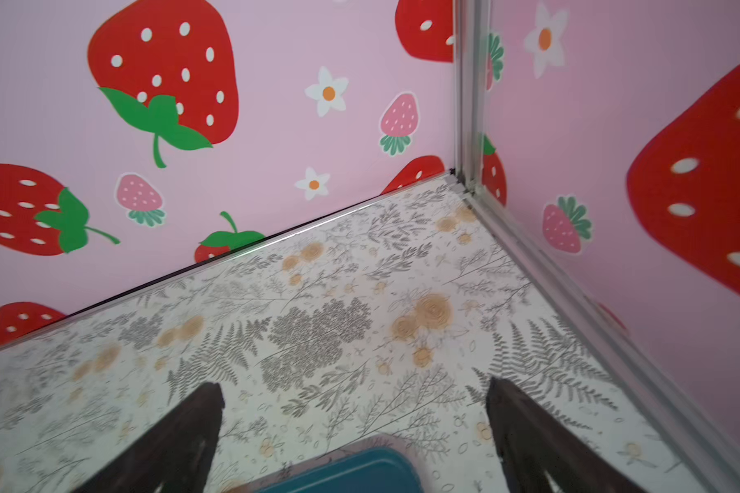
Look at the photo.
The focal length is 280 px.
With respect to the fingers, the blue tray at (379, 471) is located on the right.
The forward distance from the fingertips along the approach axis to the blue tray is 7.5 cm.
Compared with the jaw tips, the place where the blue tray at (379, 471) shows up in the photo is lower.
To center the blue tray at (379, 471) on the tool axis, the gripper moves 2.2 cm right and 19.8 cm down.
